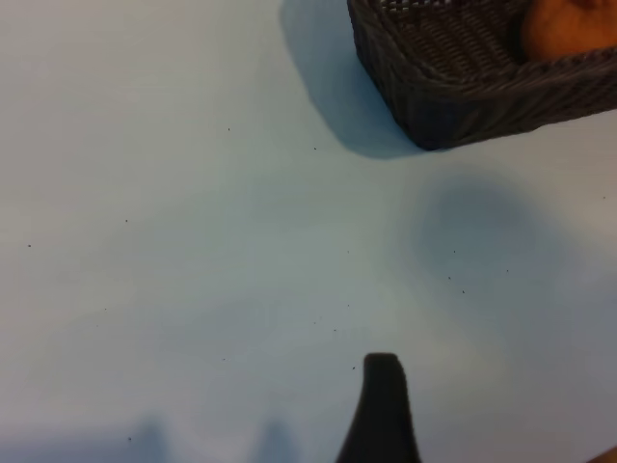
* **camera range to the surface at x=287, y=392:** 182 millimeters.
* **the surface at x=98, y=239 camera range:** 212 millimeters.
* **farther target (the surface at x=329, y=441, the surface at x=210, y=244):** The surface at x=210, y=244.
